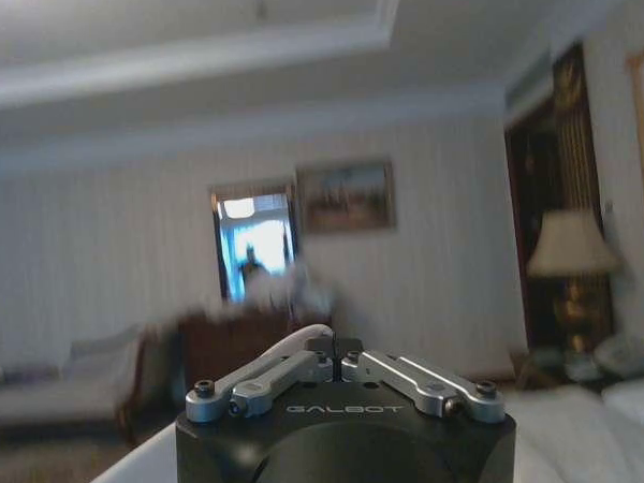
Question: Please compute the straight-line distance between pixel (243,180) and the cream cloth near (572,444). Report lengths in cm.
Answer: About 307.5 centimetres.

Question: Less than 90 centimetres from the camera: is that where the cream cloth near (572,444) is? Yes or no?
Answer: No.

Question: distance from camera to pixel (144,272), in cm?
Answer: About 370.2 centimetres.

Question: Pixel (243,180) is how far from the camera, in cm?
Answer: About 368.0 centimetres.

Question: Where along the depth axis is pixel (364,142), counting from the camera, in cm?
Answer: About 362.8 centimetres.

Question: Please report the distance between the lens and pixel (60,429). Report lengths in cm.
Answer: About 337.9 centimetres.

